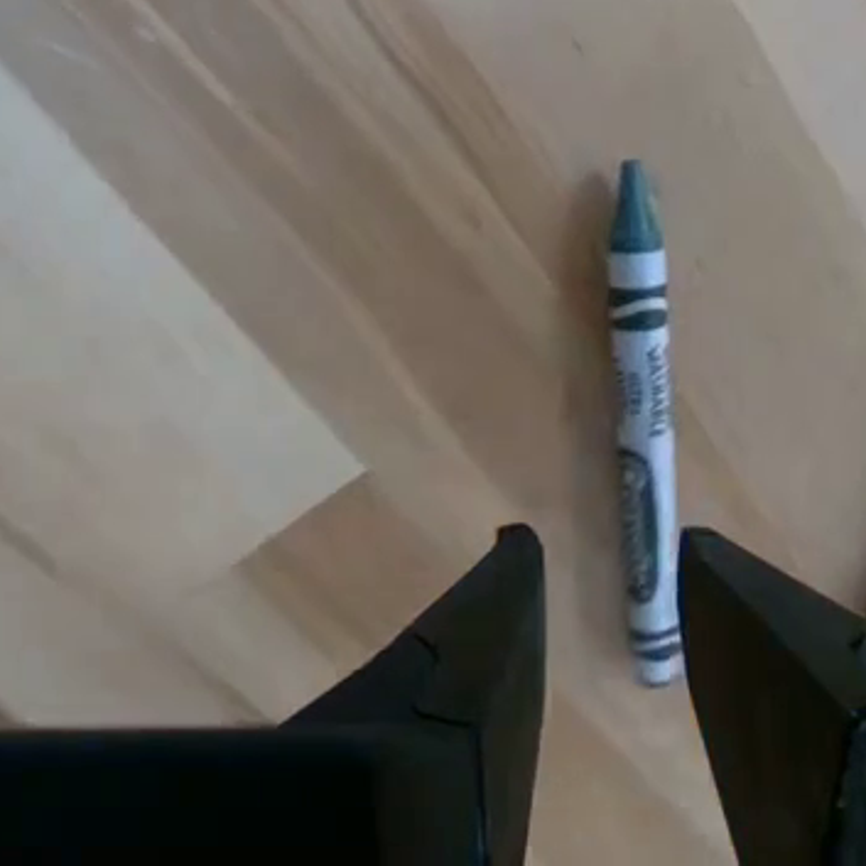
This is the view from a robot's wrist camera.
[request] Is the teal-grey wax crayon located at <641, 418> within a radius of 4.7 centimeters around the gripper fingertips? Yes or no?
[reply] yes
